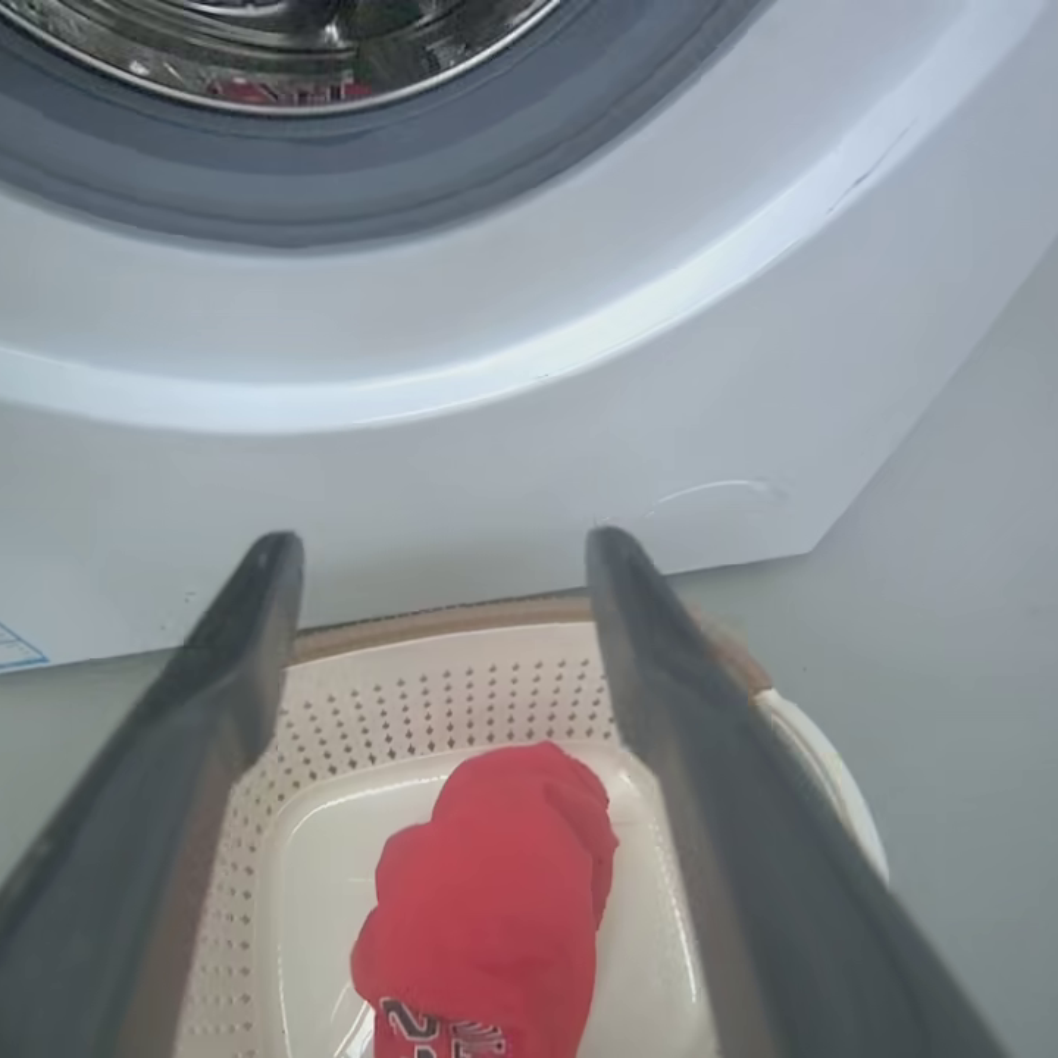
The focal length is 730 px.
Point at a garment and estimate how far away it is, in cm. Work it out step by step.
Pixel: (488, 898)
Opposite edges: (375, 884), (601, 923)
Apparent span = sqrt((601 - 375)^2 + (923 - 884)^2) = 229 px
Physical span ≈ 11.3 cm
Depth = focal length * physical span / apparent span = 730 * 11.3 / 229 = 36.0 cm
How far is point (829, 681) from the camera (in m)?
0.502
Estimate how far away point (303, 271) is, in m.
0.284
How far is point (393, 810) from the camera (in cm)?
45.0
